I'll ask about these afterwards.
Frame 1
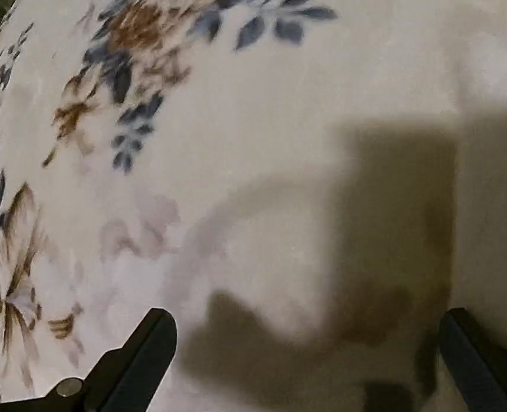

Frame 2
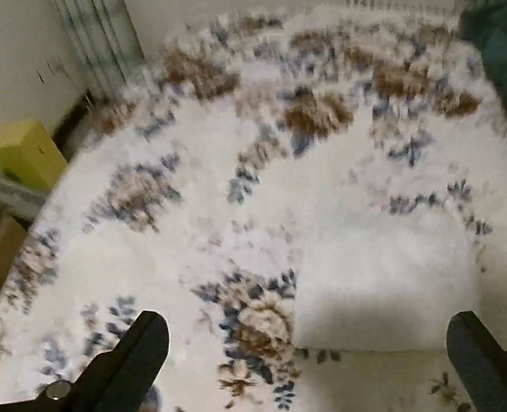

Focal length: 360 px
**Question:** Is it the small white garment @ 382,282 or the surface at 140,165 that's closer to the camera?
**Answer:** The small white garment @ 382,282, I think.

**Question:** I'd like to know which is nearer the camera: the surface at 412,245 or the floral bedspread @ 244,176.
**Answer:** Pretty sure it's the surface at 412,245.

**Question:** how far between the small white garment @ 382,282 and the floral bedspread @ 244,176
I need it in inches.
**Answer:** Just about 13.7in.

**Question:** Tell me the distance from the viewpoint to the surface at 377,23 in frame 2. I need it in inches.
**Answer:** Looks like 39.0in.

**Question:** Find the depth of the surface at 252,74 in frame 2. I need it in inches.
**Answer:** It's roughly 36.0in from the lens.

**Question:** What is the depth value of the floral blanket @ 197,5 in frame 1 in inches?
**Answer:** The camera is 7.3in from the floral blanket @ 197,5 in frame 1.

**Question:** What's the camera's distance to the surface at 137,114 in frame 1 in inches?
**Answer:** About 7.1in from the camera.

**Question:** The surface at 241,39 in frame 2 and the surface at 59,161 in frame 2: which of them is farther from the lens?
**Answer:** My answer is the surface at 59,161 in frame 2.

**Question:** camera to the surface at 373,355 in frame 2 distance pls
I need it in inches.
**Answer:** The surface at 373,355 in frame 2 sits about 17.5in away.

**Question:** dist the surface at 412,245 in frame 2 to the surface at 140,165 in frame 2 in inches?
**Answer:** About 23.0in.

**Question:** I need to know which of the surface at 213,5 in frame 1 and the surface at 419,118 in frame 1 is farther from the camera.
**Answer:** The surface at 213,5 in frame 1 lies farther out.

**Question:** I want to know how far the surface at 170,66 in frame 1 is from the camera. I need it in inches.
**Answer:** About 7.1in from the camera.

